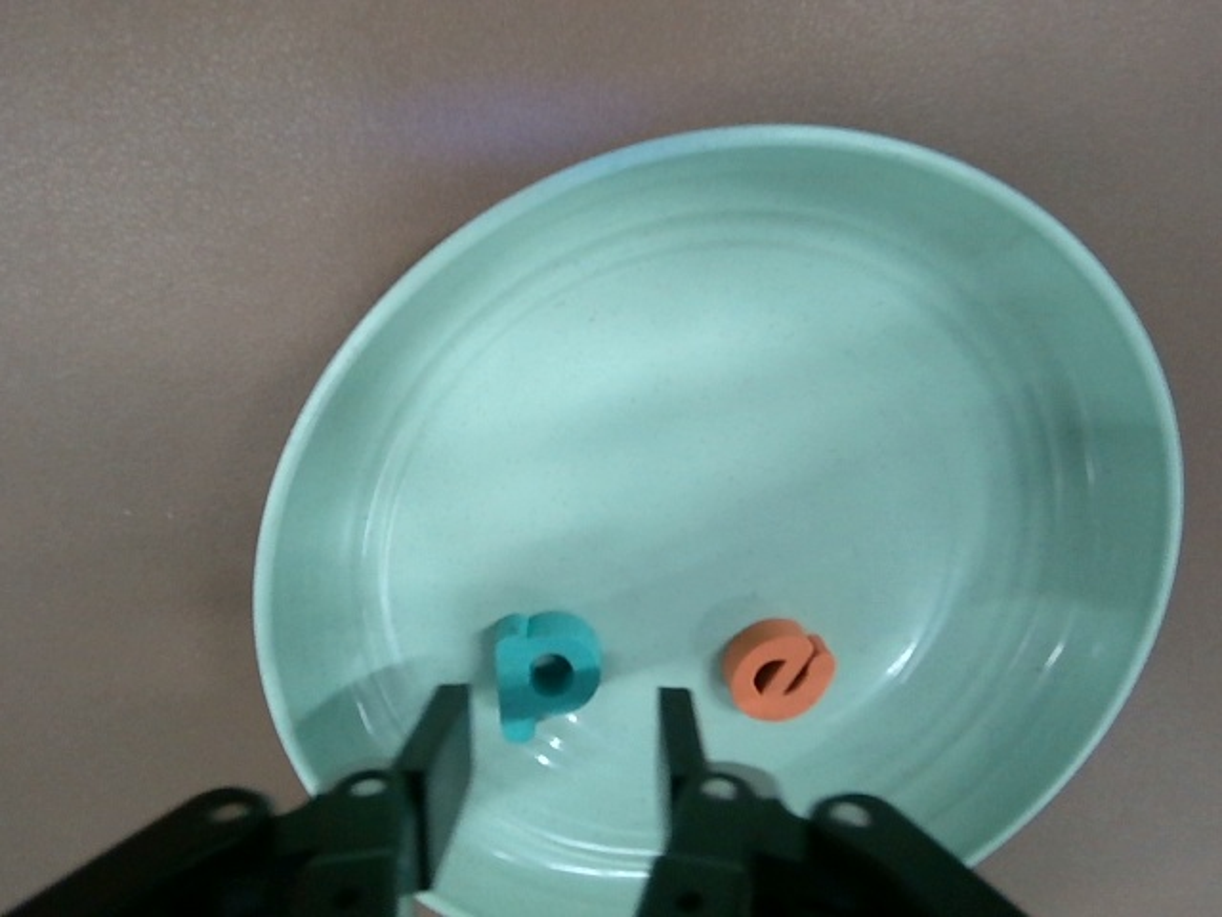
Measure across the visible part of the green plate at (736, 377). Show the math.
Physical span ~ 18.8 cm
Edge pixels: (256, 585), (1177, 444)
Apparent span = sqrt((1177 - 256)**2 + (585 - 444)**2) = 932 px
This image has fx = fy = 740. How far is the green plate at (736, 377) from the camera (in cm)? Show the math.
Distance = focal length * physical span / apparent span = 740 * 18.8 / 932 = 14.9 cm
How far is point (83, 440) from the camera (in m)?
0.153
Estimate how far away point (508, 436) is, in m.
0.158
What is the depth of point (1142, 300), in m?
0.171
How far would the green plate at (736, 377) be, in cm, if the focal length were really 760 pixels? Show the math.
Distance = focal length * physical span / apparent span = 760 * 18.8 / 932 = 15.3 cm
